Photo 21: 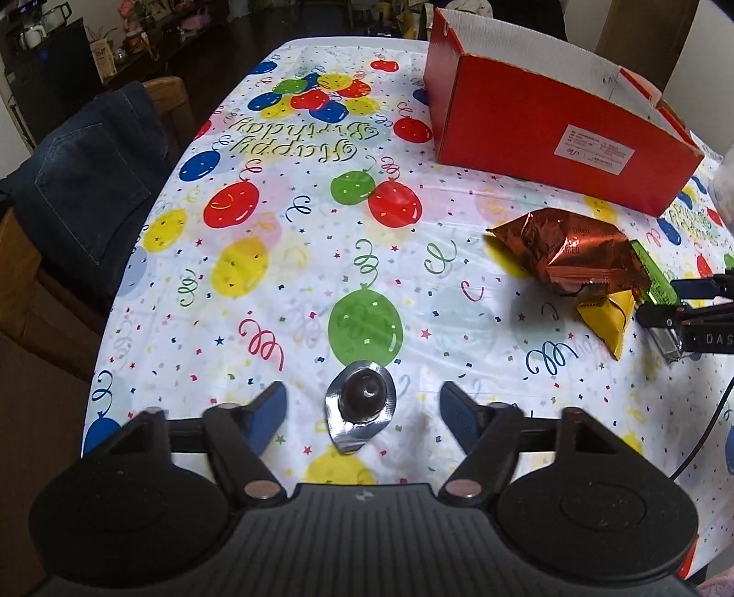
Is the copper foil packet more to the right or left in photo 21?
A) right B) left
A
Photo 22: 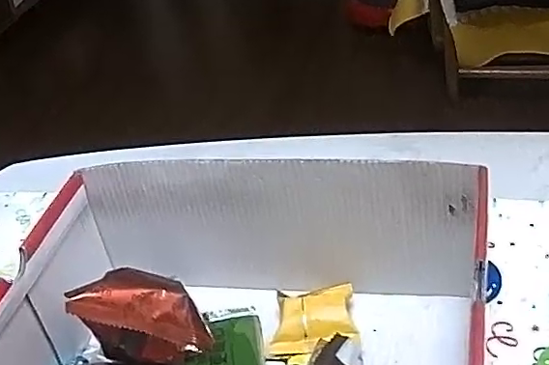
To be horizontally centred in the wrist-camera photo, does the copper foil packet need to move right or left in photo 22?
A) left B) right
B
